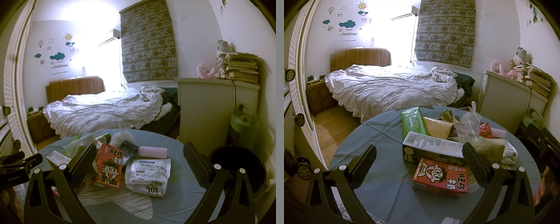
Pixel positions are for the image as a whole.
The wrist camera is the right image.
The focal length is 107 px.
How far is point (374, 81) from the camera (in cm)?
120.4
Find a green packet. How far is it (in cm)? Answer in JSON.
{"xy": [412, 121], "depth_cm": 28.0}
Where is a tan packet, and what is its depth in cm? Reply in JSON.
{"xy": [437, 127], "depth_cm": 24.0}
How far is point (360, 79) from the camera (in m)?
1.26
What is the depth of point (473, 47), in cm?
142.8
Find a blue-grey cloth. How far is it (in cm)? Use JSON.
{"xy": [380, 138], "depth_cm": 23.9}
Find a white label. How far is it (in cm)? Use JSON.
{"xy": [432, 148], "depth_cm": 17.0}
